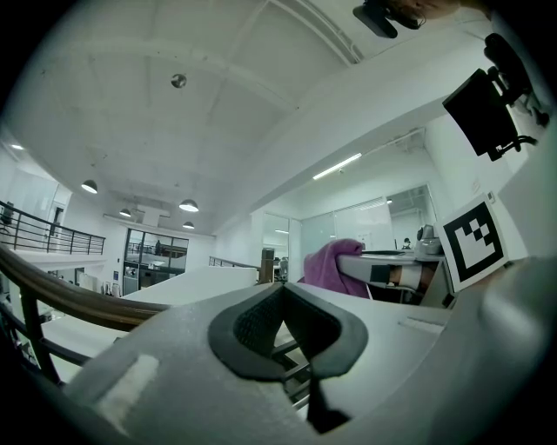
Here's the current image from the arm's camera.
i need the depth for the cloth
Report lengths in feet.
0.5
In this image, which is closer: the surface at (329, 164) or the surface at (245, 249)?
surface at (329, 164)
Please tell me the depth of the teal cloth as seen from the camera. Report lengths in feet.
not in view
